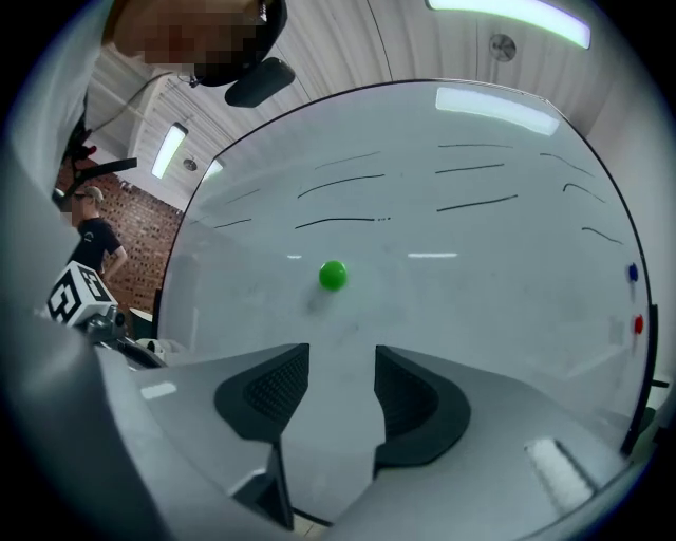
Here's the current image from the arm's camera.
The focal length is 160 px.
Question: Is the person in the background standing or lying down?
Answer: The person in the background is standing.

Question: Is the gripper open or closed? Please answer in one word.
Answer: Open

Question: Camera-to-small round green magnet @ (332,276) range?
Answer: 14 cm

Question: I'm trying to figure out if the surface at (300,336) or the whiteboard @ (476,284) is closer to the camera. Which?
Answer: The whiteboard @ (476,284)

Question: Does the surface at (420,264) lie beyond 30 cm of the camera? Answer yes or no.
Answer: No

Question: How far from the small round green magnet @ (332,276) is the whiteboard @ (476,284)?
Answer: 12 cm

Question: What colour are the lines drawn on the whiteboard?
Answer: The lines drawn on the whiteboard are black.

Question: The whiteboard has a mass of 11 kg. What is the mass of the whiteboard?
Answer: 11 kg

